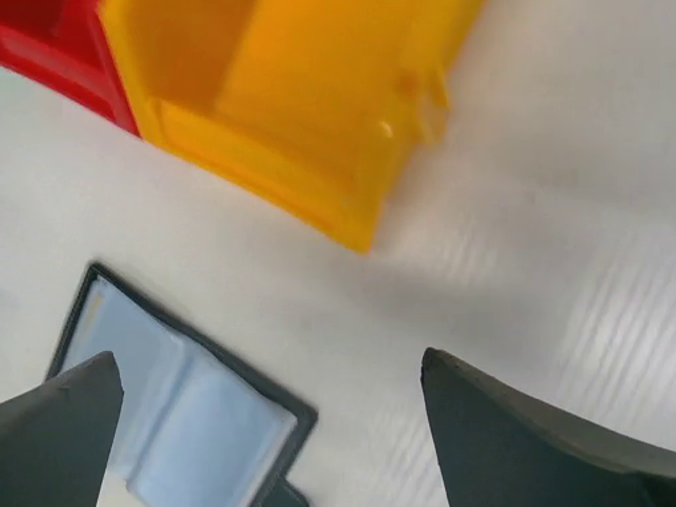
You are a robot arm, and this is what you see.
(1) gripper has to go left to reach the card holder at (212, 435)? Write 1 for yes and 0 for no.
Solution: 1
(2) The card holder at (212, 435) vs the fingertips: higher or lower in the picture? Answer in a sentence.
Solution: In the picture, the card holder at (212, 435) appears lower than the fingertips.
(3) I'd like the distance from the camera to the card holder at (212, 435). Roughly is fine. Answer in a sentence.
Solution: The picture puts the card holder at (212, 435) at a depth of 10 in.
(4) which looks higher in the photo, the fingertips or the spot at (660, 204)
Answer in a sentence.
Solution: The spot at (660, 204) is higher in the photo.
